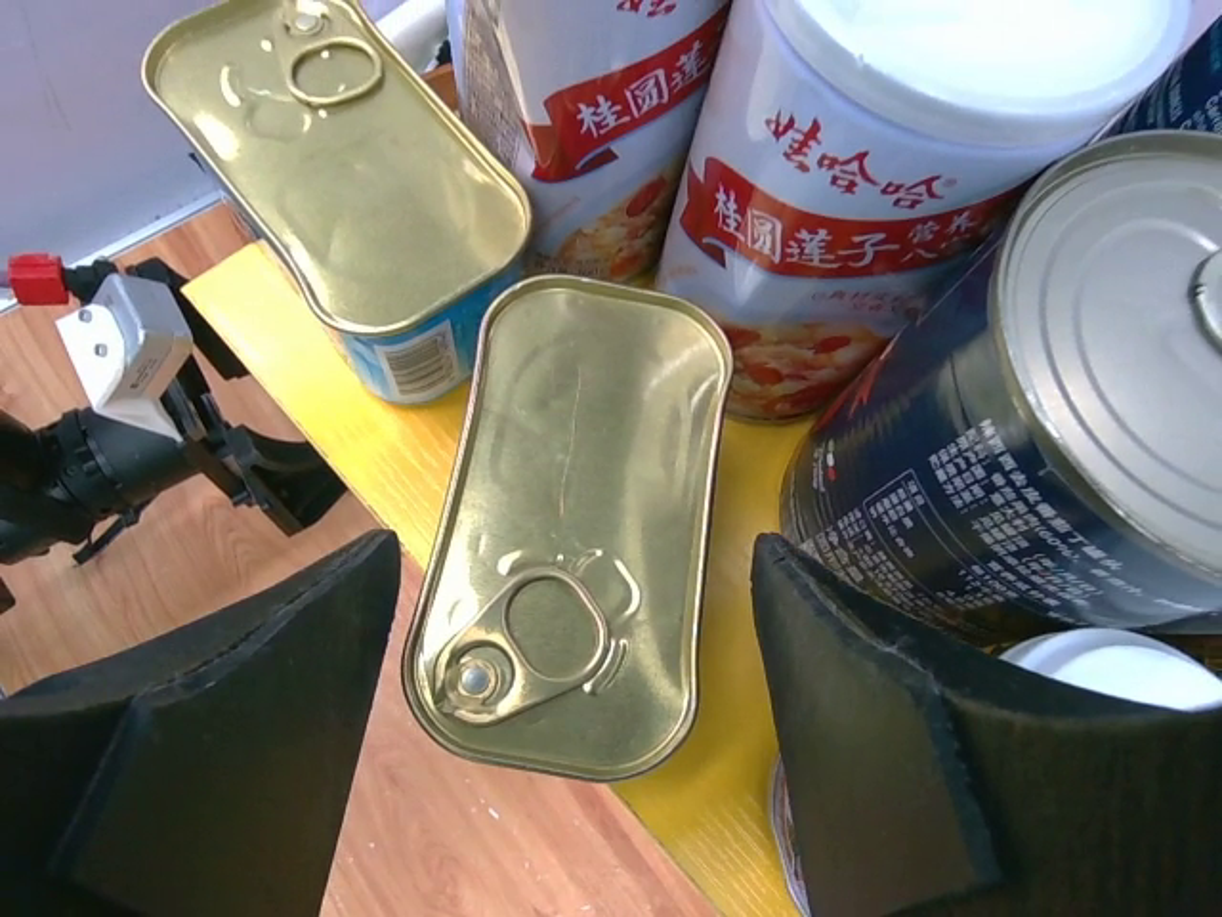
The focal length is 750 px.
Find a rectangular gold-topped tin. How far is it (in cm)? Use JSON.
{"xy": [396, 220], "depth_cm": 16.8}
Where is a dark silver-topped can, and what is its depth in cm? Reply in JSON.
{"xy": [1012, 478], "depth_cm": 10.8}
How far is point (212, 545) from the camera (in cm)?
52.7
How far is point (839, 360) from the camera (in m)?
0.177
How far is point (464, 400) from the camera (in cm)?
20.6
